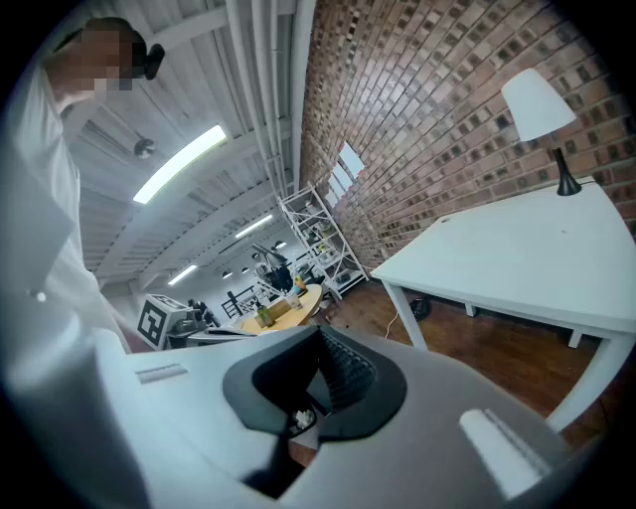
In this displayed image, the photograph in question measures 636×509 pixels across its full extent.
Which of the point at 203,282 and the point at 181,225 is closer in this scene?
the point at 181,225

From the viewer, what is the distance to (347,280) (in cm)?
264.4

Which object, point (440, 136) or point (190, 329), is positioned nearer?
point (190, 329)

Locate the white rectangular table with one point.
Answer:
[518, 248]

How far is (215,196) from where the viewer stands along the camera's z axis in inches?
106.66

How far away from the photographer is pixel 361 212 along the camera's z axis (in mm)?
1629

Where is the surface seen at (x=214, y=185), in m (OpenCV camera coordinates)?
(-2.034, -1.307, 2.387)

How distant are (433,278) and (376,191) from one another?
1.05 metres

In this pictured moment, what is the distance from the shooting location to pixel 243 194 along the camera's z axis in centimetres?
331.6

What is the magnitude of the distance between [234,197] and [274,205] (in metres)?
1.36

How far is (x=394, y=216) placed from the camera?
117.9cm

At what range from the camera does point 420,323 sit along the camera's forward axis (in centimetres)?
107.5

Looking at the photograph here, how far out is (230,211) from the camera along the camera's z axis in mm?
3289

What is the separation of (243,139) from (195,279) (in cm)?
429.8

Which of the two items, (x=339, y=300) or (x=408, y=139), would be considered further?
(x=339, y=300)

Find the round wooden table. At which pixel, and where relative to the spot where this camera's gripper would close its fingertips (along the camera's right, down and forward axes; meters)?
[284, 312], offset (-0.211, 0.313, 0.770)

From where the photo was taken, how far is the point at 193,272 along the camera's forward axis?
12.690ft

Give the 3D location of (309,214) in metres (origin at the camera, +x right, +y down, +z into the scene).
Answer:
(-0.189, -0.709, 2.661)

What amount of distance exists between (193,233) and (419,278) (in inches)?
175.95
